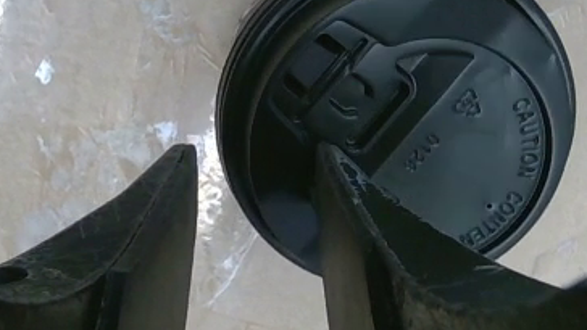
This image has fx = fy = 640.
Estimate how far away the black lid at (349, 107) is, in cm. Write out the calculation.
Real size ≈ 8.7 cm
Edges: (218, 119), (573, 88)
Apparent size = √((573 - 218)² + (119 - 88)²) = 356 px
Depth = focal length · real size / apparent size = 640 · 8.7 / 356 = 15.6 cm
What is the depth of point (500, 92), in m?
0.150
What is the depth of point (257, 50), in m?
0.144
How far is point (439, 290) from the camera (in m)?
0.067
